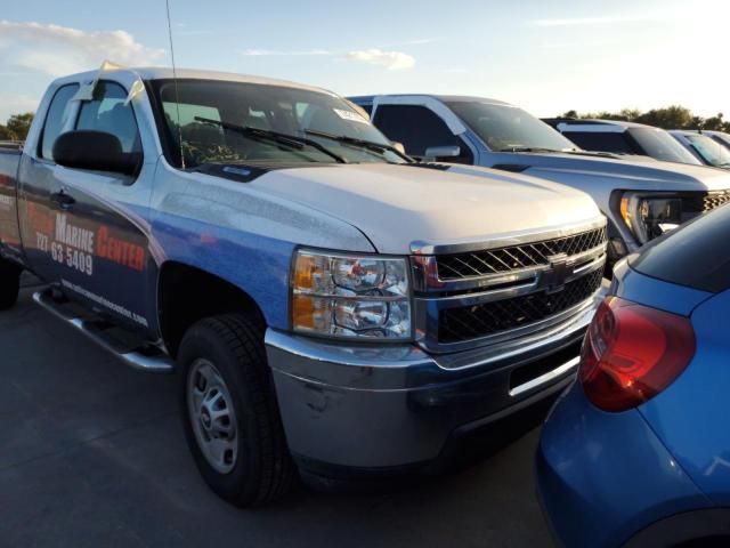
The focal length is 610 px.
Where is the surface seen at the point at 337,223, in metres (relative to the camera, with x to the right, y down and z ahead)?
(-0.10, -0.18, 2.14)

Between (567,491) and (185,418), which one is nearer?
(567,491)

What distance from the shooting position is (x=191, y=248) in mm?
2627

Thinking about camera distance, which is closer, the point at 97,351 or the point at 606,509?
the point at 606,509

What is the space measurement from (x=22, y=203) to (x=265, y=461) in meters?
3.17

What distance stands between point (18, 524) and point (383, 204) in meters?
2.06

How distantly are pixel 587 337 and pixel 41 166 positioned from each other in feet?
12.5

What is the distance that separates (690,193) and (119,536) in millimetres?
4555

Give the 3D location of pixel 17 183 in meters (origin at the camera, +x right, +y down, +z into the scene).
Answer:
(-2.57, -0.67, 4.47)

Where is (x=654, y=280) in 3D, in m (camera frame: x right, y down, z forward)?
(0.79, 0.02, 1.65)

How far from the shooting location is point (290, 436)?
2.23 metres

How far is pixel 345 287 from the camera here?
6.85 ft

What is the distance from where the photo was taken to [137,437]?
332 cm

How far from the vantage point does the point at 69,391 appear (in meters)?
3.92

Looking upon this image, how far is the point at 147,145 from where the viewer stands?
10.1ft

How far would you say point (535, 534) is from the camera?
8.38 ft

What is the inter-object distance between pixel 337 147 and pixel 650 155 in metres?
5.80

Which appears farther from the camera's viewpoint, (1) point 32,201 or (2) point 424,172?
(1) point 32,201

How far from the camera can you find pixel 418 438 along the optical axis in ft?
6.82

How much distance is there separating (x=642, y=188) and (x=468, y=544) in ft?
10.9

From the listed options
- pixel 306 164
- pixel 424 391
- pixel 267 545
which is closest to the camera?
pixel 424 391

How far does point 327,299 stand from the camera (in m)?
2.10

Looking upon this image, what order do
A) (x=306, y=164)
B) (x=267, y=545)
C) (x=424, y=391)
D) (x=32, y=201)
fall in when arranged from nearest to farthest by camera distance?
1. (x=424, y=391)
2. (x=267, y=545)
3. (x=306, y=164)
4. (x=32, y=201)
